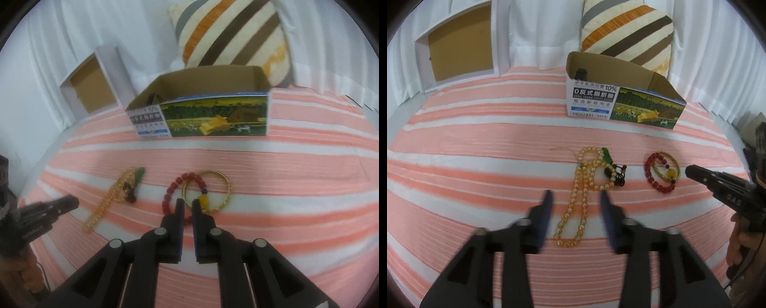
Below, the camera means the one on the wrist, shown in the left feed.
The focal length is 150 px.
**Question:** Could you estimate how far the point at (127,205) is from the camera, in inches?
**Answer:** Maybe 8.0 inches.

**Question:** Which object has the greater depth, the point at (218,233) or the point at (144,139)?
**Answer:** The point at (144,139) is the more distant one.

**Question:** What depth does the camera see the point at (290,98) at, in inches?
**Answer:** The depth is 12.3 inches.

**Question:** Which of the point at (207,204) or the point at (229,100) is the shorter distance from the camera?
**Answer:** The point at (207,204) is nearer.

**Question:** For the log: distance between the point at (240,195) and the point at (229,100), in inches?
**Answer:** My estimate is 5.5 inches.

